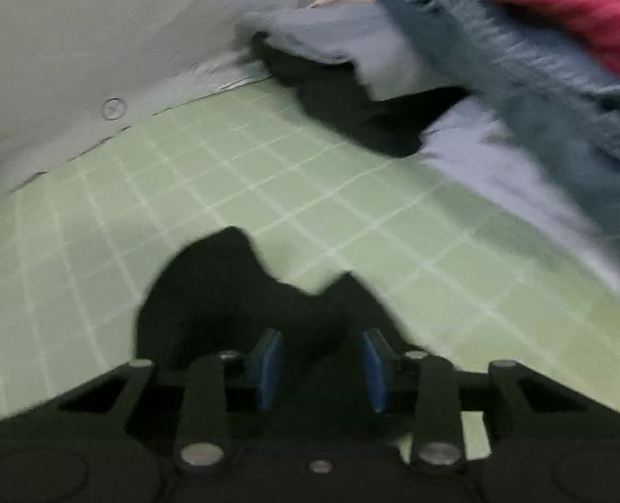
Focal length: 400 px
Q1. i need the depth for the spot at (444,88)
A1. Roughly 0.305 meters.

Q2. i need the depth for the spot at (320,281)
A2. Roughly 0.239 meters.

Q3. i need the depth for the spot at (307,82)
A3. Roughly 0.369 meters.

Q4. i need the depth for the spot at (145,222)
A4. Roughly 0.288 meters.

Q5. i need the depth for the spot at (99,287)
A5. Roughly 0.245 meters.

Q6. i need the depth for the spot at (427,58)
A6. Roughly 0.261 meters.

